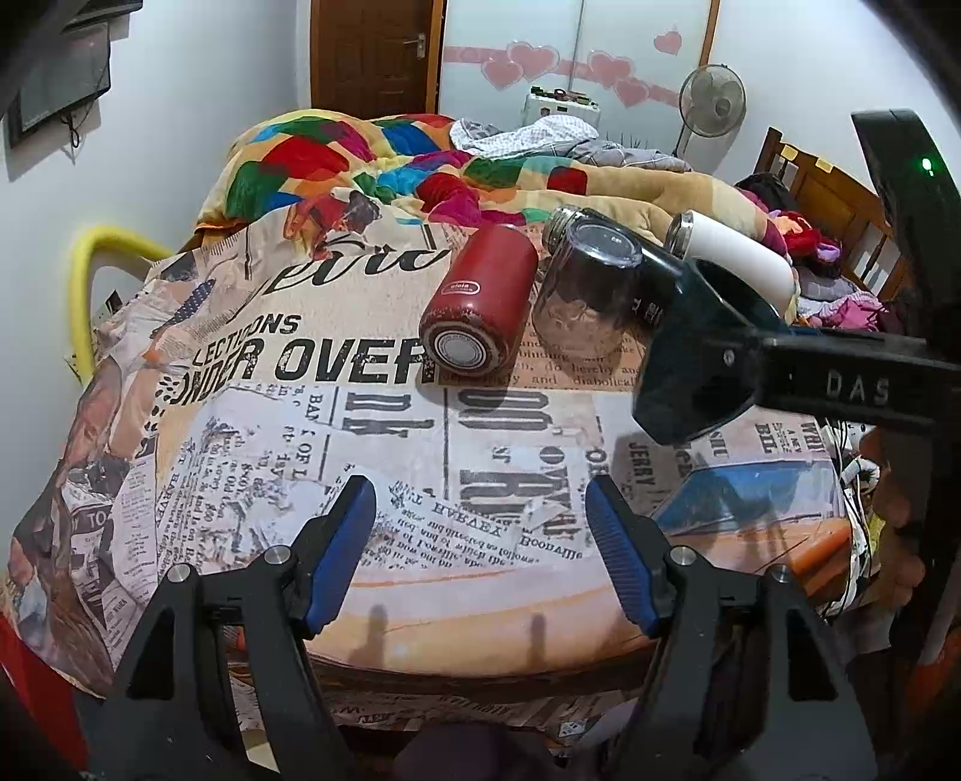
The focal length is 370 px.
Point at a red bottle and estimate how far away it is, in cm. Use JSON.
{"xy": [472, 324], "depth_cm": 20.3}
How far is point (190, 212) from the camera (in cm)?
107.2
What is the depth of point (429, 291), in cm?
30.1
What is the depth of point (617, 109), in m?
1.55
